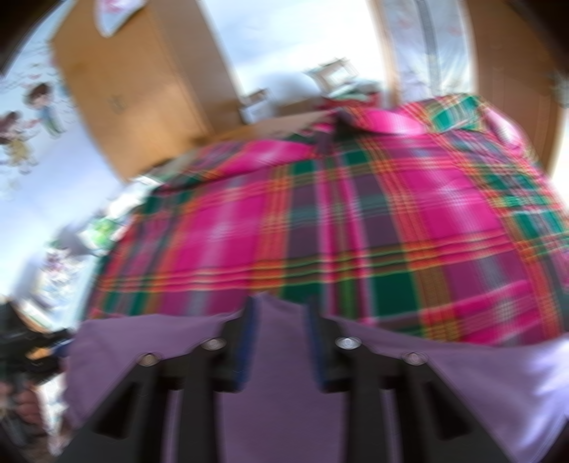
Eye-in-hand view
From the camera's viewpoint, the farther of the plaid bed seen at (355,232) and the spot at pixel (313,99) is the spot at pixel (313,99).
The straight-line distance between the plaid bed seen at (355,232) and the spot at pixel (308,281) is 2.6 in.
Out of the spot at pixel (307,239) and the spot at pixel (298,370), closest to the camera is the spot at pixel (298,370).
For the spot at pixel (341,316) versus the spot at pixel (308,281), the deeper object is the spot at pixel (308,281).
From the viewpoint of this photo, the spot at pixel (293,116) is 18.9 in away.
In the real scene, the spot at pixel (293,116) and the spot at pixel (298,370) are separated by 21.0 in, point to point.
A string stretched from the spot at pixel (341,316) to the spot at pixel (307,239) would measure 3.3 in.
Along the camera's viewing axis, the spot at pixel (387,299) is 5.9 in out.
